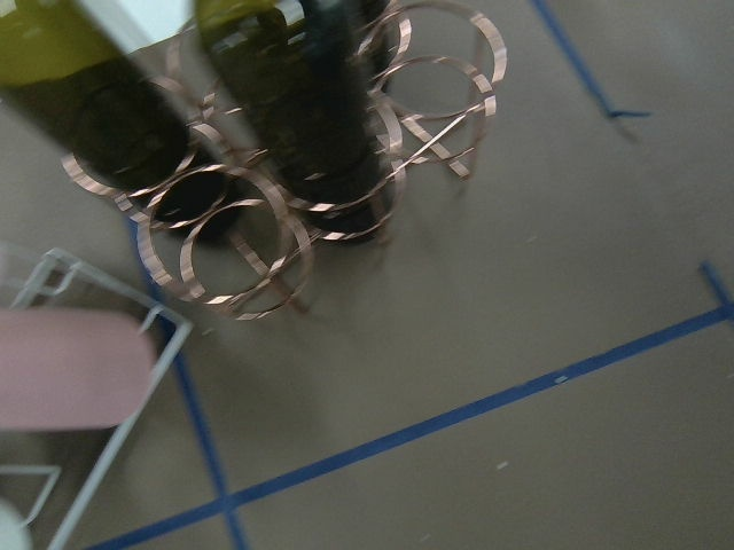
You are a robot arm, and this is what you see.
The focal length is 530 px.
what depth is pixel (633, 473) at
Report lengths in mm. Roughly is fine. 390
How far away does pixel (384, 238) sit from the point where this was shot? Report lengths in mm. Roughly is fine. 420
Which is closer to the camera if you compare pixel (48, 160) and pixel (30, 93)? pixel (30, 93)
What's the distance between pixel (36, 182) and pixel (30, 93)? Report lengths in mm. Roughly is fine. 203
What's the distance from my viewpoint to pixel (385, 295)? Report lengths in mm. Roughly is fine. 416
Depth to pixel (40, 254), please. Report lengths in mm. Roughly is fine. 441
